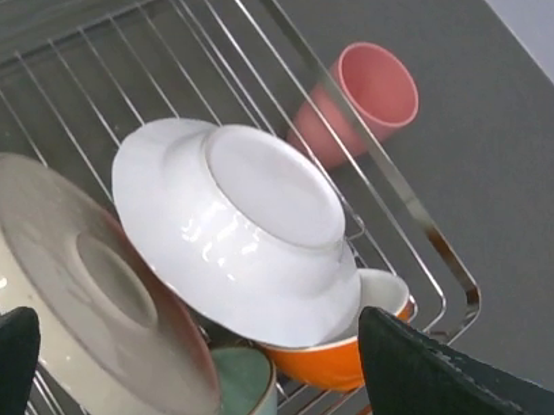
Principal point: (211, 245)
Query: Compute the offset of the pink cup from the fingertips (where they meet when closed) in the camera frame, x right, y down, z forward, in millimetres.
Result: (141, -153, 314)
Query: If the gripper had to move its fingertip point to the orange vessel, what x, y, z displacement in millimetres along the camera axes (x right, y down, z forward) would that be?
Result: (82, 50, 190)
